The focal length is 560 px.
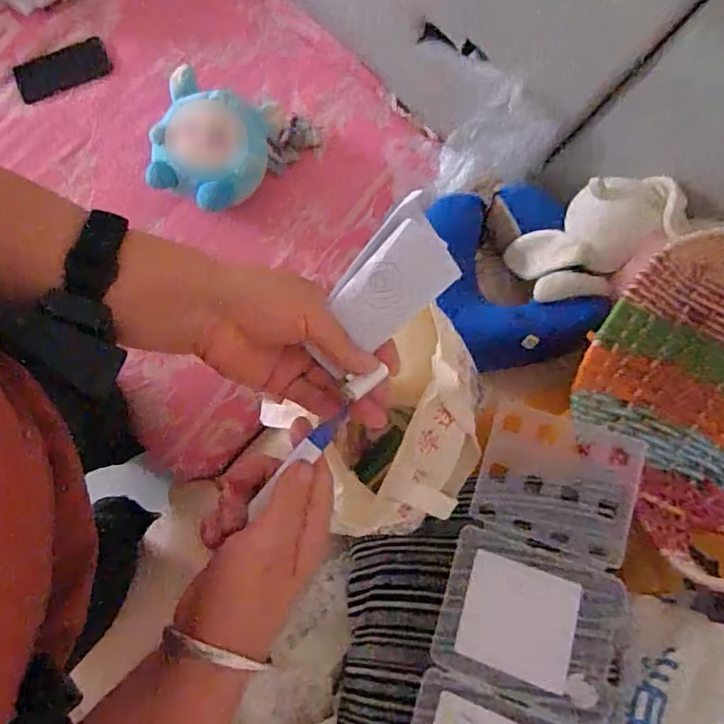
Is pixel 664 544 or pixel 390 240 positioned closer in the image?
pixel 390 240

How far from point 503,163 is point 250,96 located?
426mm

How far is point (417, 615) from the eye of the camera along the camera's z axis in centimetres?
67.6

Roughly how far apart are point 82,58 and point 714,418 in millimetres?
1102

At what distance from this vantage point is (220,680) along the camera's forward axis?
1.041 ft

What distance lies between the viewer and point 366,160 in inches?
35.03

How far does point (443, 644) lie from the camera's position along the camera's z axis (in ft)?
2.152

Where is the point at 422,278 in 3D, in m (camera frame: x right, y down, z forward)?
(0.035, -0.054, 0.368)

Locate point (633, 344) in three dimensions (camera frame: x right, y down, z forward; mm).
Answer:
(343, -26, 792)

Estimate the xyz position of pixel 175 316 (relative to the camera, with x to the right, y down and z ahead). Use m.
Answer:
(-0.112, -0.027, 0.319)

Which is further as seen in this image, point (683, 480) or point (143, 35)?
point (143, 35)

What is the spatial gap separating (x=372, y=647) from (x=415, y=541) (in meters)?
0.131

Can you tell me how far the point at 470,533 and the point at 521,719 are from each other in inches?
7.29

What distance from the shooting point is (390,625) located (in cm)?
68.5

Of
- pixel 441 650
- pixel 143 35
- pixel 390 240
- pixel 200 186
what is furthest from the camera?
pixel 143 35

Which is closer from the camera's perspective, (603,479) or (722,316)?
(603,479)

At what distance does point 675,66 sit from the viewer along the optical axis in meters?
0.723

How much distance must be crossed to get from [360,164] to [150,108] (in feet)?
1.189

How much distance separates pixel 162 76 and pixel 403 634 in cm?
88.7

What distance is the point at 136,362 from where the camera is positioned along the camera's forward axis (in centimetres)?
81.9

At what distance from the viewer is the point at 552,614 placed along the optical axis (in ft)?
2.200

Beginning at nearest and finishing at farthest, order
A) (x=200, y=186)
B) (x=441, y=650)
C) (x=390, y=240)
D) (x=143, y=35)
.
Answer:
(x=390, y=240) → (x=441, y=650) → (x=200, y=186) → (x=143, y=35)

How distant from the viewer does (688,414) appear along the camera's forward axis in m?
0.821
